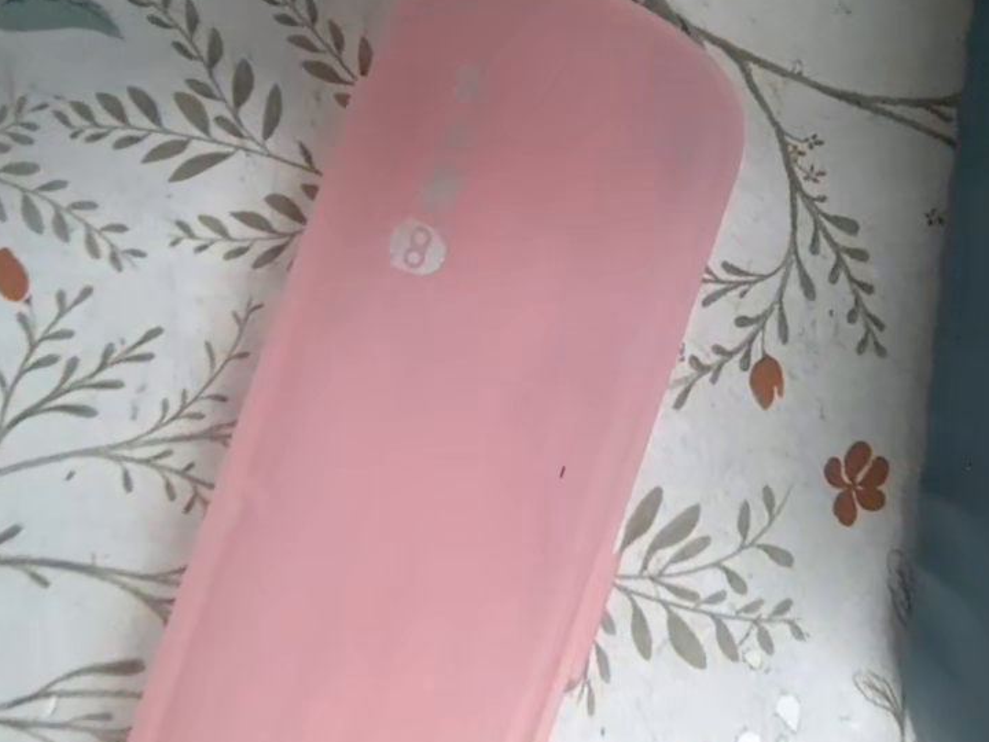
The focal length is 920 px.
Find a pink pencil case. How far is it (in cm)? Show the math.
Pixel: (448, 489)
Edges: (210, 501), (594, 633)
Size in the image = sqrt((594 - 210)^2 + (633 - 501)^2) = 406 px
Actual size ≈ 8.1 cm
Distance from the camera = focal length * actual size / size in the image = 920 * 8.1 / 406 = 18.4 cm
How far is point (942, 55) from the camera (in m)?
0.206
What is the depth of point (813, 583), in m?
0.205
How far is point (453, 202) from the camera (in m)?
0.182
